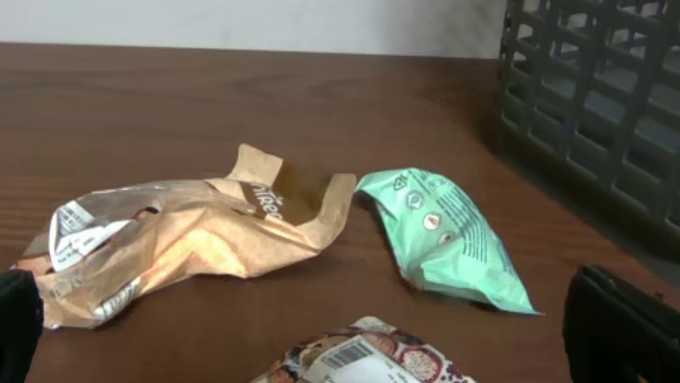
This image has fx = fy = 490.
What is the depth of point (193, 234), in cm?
27.9
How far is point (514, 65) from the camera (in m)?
0.426
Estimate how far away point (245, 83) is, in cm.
53.5
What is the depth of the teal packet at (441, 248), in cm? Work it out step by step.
Actual size ≈ 5.9 cm
Endpoints: (401, 270), (487, 225)
Apparent size = √((487 − 401)² + (270 − 225)²) = 97 px
Depth = focal length × actual size ÷ apparent size = 490 × 5.9 ÷ 97 = 29.8 cm
